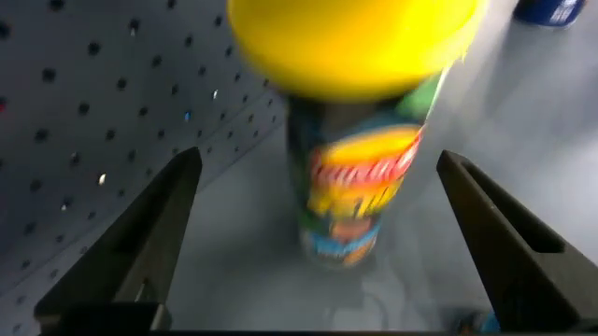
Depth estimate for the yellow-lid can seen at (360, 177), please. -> about 125 mm
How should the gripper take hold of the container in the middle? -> Line up the two fingers on either side of its body and close them gently so it doesn't tip over.
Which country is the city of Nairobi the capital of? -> Nairobi is the capital of Kenya.
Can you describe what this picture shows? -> A container with a bright yellow top and a colorful label stands on a grey surface between two dark gripper fingers, beside a dotted dark panel.
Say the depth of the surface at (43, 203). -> about 215 mm
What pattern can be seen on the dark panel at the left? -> It has rows of small, evenly spaced dots that look like holes.
